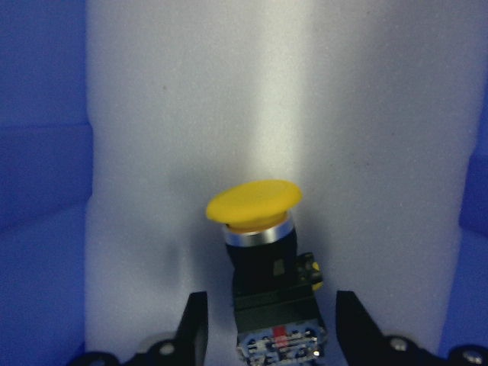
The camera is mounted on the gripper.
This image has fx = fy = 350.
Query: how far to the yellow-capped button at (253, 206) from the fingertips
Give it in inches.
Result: 2.1 inches
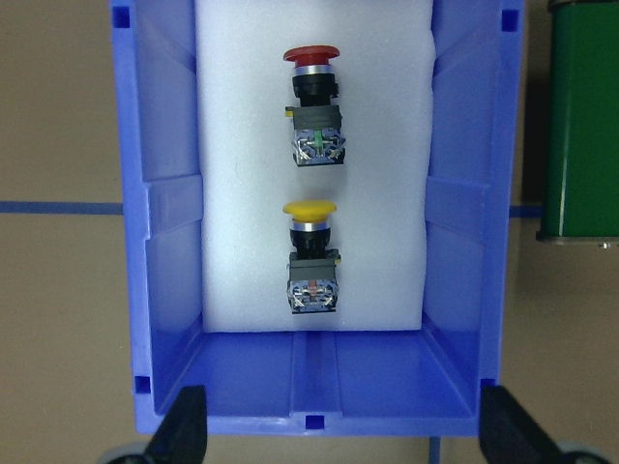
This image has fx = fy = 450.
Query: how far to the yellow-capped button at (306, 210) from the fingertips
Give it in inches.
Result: 5.8 inches
